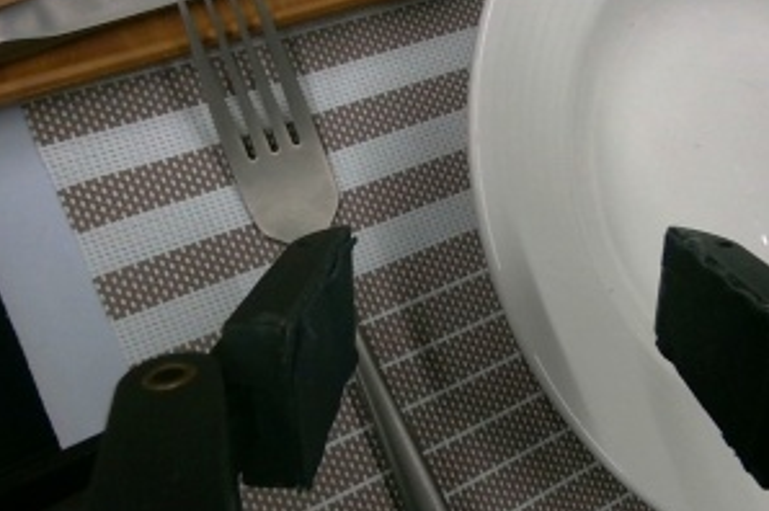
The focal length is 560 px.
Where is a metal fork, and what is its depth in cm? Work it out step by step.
Position in the image: (274, 150)
Opposite edges: (218, 127), (302, 95)
Size in pixels = √((302 - 218)² + (127 - 95)²) = 90 px
Physical size ≈ 2.2 cm
Depth = focal length × physical size / size in pixels = 560 × 2.2 / 90 = 13.7 cm
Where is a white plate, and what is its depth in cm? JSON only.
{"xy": [739, 83], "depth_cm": 18.2}
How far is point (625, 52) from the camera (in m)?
0.167
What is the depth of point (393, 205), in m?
0.154
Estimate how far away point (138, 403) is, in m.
0.060
